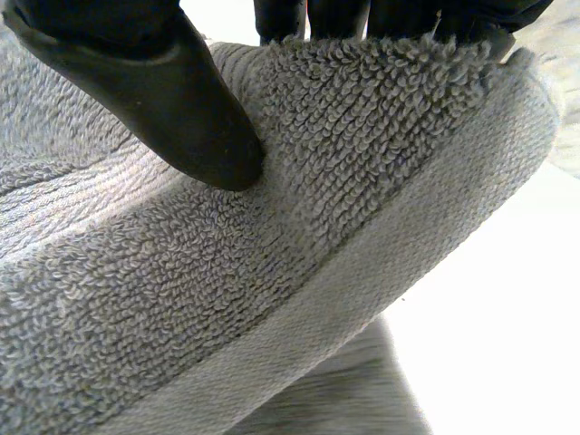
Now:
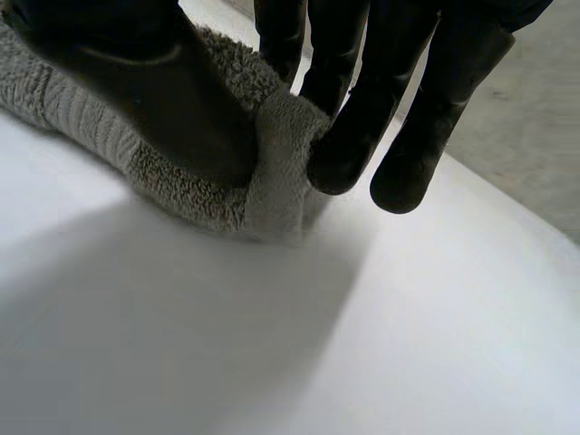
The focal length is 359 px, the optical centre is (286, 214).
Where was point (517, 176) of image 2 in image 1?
out of view
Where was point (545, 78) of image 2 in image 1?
out of view
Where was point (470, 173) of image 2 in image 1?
out of view
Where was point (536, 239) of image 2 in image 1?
out of view
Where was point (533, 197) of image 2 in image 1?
out of view
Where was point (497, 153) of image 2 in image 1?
out of view
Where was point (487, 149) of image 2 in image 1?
out of view
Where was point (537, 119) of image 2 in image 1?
out of view
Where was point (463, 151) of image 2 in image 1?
out of view
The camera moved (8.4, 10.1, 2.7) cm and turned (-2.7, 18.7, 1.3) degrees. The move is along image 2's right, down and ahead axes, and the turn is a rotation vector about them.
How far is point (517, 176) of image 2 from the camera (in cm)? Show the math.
Match in image 1: out of view, so can't triangulate
Depth ≈ 54.4 cm
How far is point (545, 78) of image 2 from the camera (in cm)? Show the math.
Match in image 1: out of view, so can't triangulate
Depth ≈ 48.8 cm
